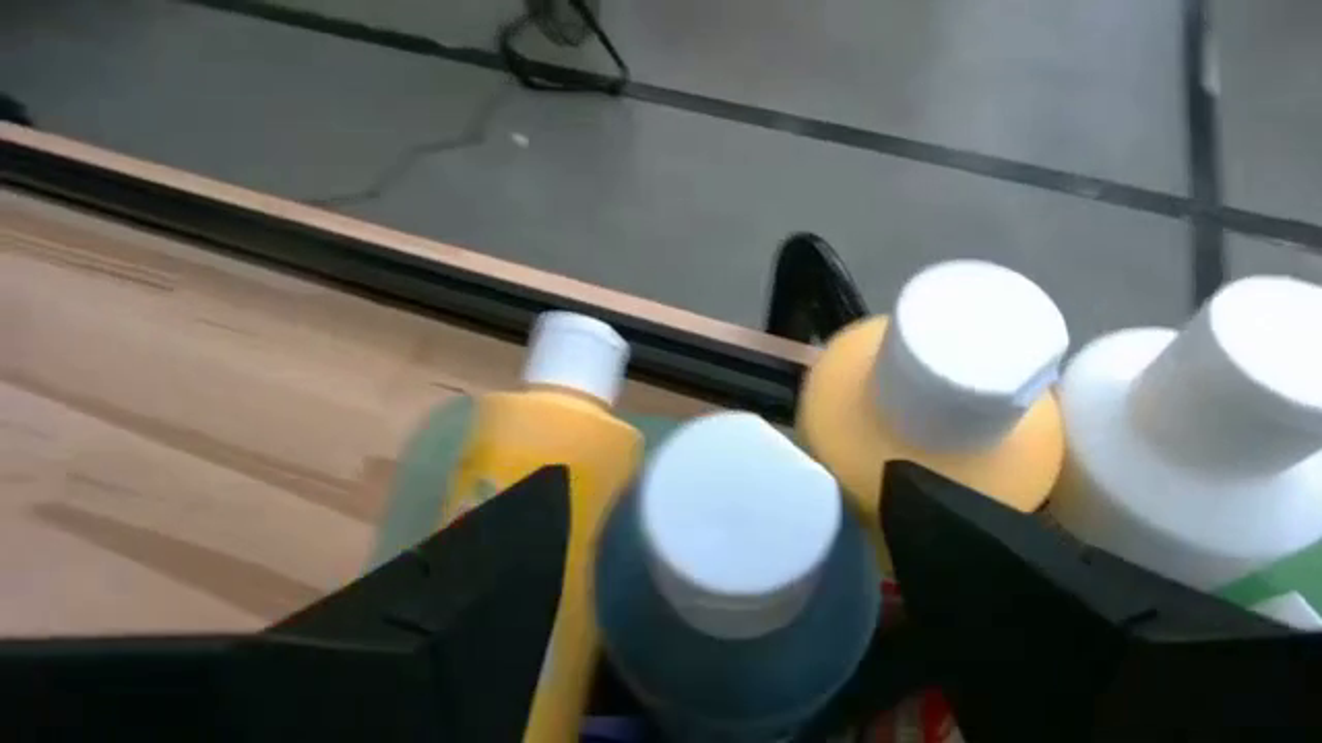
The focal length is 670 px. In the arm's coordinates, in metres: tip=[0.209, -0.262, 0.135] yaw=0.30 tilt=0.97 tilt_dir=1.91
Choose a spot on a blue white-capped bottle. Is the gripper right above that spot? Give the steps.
Blue white-capped bottle: at (734, 558)
Where the gripper would land: (738, 484)
Offset right in the image ≈ -0.002 m
Offset up in the image ≈ -0.016 m
Image right, in the arm's axes = (cos(yaw), sin(yaw)) = (cos(0.30), sin(0.30)) = (0.955, 0.296)
Image up, in the arm's axes = (-sin(yaw), cos(yaw)) = (-0.296, 0.955)
Move = offset right × image right + offset up × image up = -0.002 × (0.955, 0.296) + (-0.016) × (-0.296, 0.955) = (0.003, -0.016) m
Target = tip + move = (0.209, -0.262) + (0.003, -0.016) = (0.212, -0.278) m
Distance to move = √(0.003² + (-0.016)²) = 0.016 m
Lined up (within 0.02 m)? 0.016 < 0.02, so yes
